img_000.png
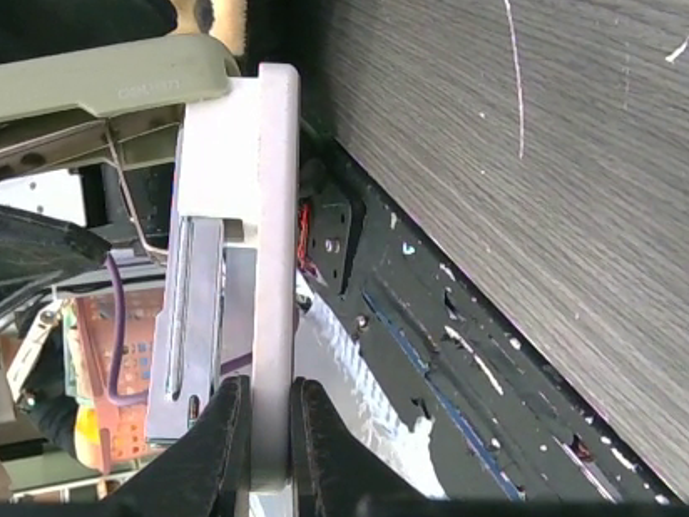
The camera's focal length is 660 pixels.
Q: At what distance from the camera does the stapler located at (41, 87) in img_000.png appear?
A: 152 millimeters
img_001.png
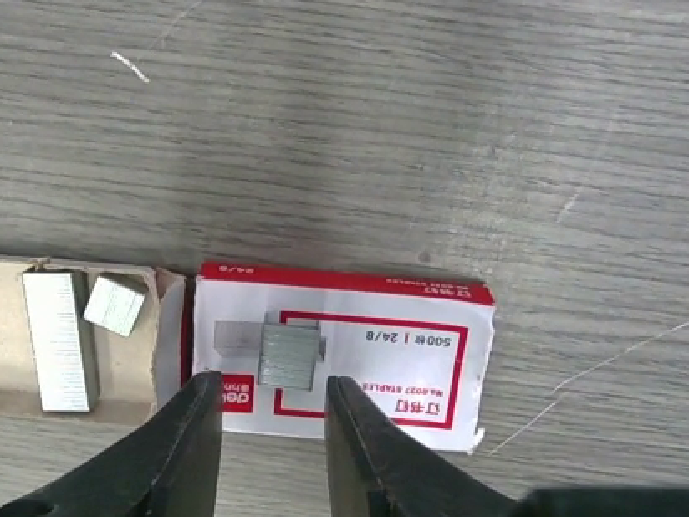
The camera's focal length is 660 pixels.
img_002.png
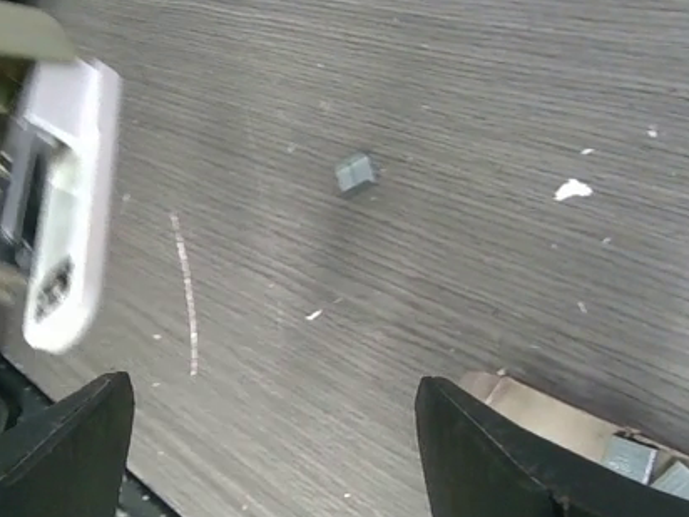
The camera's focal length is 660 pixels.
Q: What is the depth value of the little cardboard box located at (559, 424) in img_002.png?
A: 211 millimeters
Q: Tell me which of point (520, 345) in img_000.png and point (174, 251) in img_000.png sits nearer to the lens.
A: Point (174, 251) in img_000.png
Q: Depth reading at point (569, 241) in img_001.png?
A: 159 millimeters
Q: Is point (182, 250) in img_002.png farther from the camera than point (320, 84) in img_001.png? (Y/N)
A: Y
